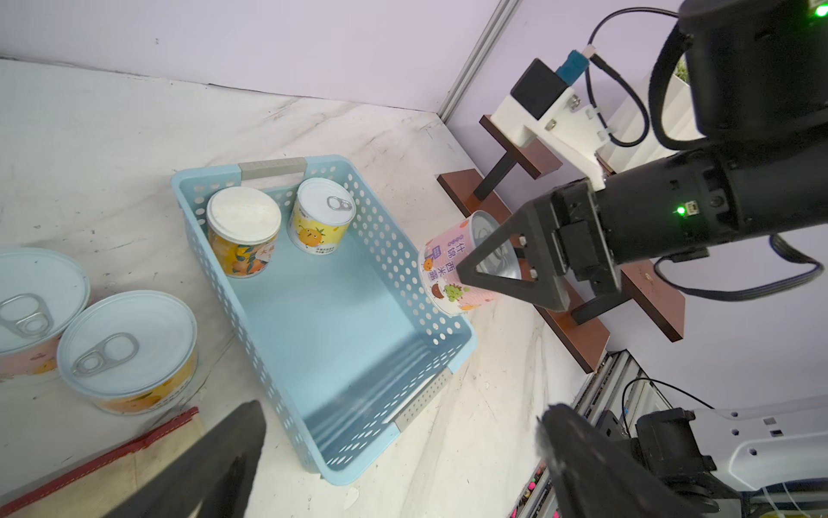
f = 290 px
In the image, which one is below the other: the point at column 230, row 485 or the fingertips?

the point at column 230, row 485

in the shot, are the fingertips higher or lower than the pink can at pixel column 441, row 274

lower

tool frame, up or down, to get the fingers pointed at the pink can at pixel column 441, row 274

down

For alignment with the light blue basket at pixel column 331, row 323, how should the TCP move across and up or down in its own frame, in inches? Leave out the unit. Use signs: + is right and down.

-3.6, 5.5

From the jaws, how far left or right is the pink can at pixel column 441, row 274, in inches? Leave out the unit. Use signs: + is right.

1.1

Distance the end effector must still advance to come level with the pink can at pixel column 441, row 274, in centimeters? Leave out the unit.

15.3

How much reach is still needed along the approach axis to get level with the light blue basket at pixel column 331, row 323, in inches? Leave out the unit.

8.6

